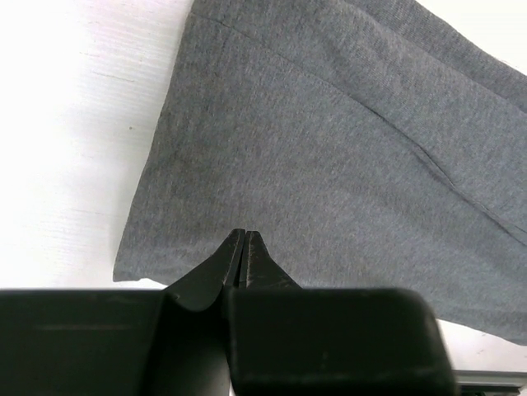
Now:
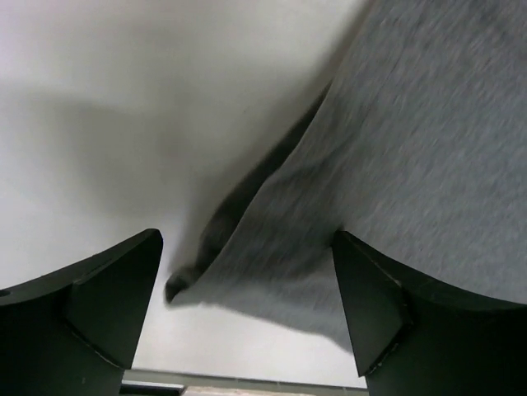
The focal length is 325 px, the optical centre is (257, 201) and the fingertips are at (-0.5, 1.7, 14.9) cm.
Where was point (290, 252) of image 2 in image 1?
[175, 220]
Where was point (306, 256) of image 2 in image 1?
[188, 225]
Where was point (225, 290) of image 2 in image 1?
[141, 255]
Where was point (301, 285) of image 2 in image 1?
[196, 248]
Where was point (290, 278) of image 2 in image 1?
[184, 243]
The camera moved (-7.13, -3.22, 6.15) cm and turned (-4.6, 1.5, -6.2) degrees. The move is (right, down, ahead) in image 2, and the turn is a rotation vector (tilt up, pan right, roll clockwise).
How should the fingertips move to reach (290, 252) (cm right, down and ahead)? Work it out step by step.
In image 1: (175, 220)
Lens distortion: small
Without the rotation = (175, 220) rotated by (4.6, -1.5, 6.2) degrees = (166, 184)
Parallax in x = 166 - 290 = -124 px
Pixels from centre = 166 - 257 = -91 px
Depth = (focal length · move right - pixels from centre · move ahead) / parallax = (325 · (-7.13) - (-91) · 6.15) / (-124) = (-2317.25 - (-559.65)) / (-124) = -1757.6 / (-124) = 14.2 cm
Right of the camera = (x - centre x) · depth / focal length = (290 - 257) · 14.2 / 325 = 1.4 cm
Down from the camera = (y - centre y) · depth / focal length = (252 - 201) · 14.2 / 325 = 2.2 cm
Offset = (right, down, depth) - fingertips = (1.4, 2.2, 14.2) - (-0.5, 1.7, 14.9) = (1.9, 0.5, -0.7) cm
Between the fingers? yes
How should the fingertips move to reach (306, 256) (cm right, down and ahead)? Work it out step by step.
In image 1: (188, 225)
Lens distortion: small
Without the rotation = (188, 225) rotated by (4.6, -1.5, 6.2) degrees = (178, 191)
Parallax in x = 178 - 306 = -128 px
Pixels from centre = 178 - 257 = -79 px
Depth = (focal length · move right - pixels from centre · move ahead) / parallax = (325 · (-7.13) - (-79) · 6.15) / (-128) = (-2317.25 - (-485.85)) / (-128) = -1831.4 / (-128) = 14.3 cm
Right of the camera = (x - centre x) · depth / focal length = (306 - 257) · 14.3 / 325 = 2.2 cm
Down from the camera = (y - centre y) · depth / focal length = (256 - 201) · 14.3 / 325 = 2.4 cm
Offset = (right, down, depth) - fingertips = (2.2, 2.4, 14.3) - (-0.5, 1.7, 14.9) = (2.7, 0.7, -0.6) cm
Between the fingers? maybe
